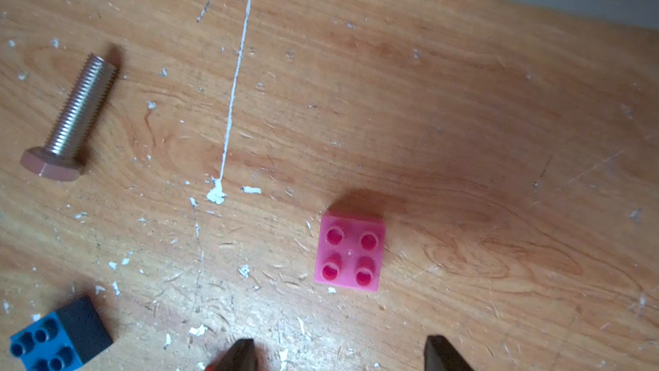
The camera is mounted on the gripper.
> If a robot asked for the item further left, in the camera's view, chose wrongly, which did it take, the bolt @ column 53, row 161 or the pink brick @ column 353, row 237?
the pink brick
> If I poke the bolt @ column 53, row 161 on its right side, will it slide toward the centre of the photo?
no
